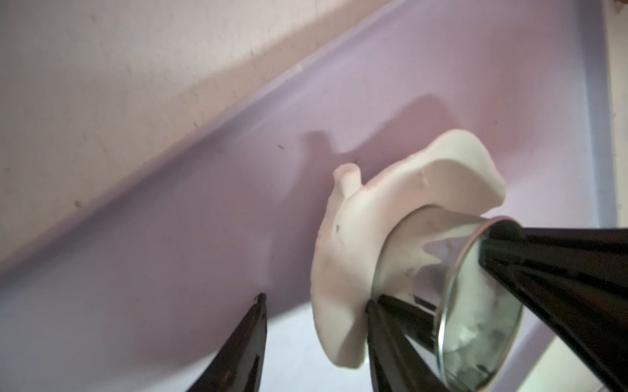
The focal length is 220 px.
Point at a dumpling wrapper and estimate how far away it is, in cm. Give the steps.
Pixel: (347, 248)
Edge pixels: (312, 308), (466, 131)
Size in the image = sqrt((466 - 312)^2 + (308 - 131)^2) = 235 px
Physical size ≈ 9.5 cm
Depth = focal length * physical size / size in the image = 220 * 9.5 / 235 = 8.9 cm
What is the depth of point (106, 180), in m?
0.072
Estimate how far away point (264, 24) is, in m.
0.079
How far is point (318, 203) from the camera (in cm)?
10.0
